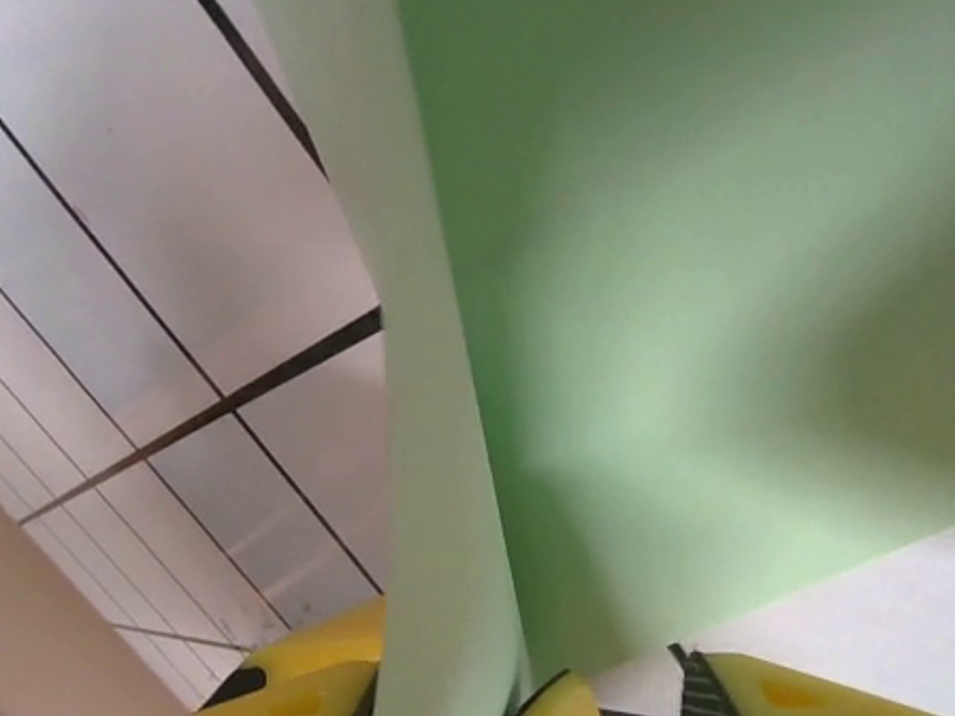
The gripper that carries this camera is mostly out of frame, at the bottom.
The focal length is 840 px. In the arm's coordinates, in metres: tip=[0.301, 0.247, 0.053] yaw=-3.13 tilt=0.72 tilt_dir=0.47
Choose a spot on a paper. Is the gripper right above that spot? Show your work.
Paper: at (732, 111)
Spot straight below the gripper: (705, 490)
Gap right in the picture ≈ -0.004 m
Gap up in the picture ≈ 0.052 m
Picture right, in the arm's axes = (cos(yaw), sin(yaw)) = (cos(-3.13), sin(-3.13)) = (-1.000, -0.012)
Picture up, in the arm's axes = (-sin(yaw), cos(yaw)) = (0.012, -1.000)
Move = gap right * picture right + gap up * picture up = -0.004 * (-1.000, -0.012) + 0.052 * (0.012, -1.000) = (0.005, -0.052) m
Goal = tip + move = (0.301, 0.247) + (0.005, -0.052) = (0.306, 0.195) m
Distance to move = sqrt(0.005^2 + (-0.052)^2) = 0.052 m
Lined up (within 0.02 m)? 0.052 >= 0.02, so no
